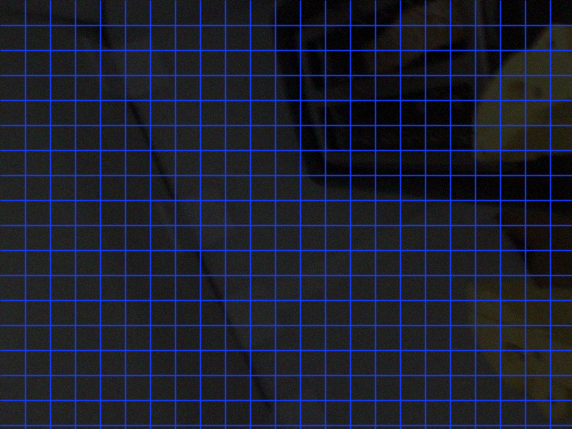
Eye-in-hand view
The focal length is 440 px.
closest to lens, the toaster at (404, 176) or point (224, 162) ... The toaster at (404, 176)
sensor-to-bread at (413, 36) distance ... 0.33 meters
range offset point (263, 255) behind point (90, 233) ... 0.17 meters
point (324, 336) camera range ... 0.59 meters
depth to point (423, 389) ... 0.62 meters
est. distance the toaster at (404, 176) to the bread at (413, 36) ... 0.15 meters
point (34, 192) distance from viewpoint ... 0.38 meters
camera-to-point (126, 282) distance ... 0.42 meters
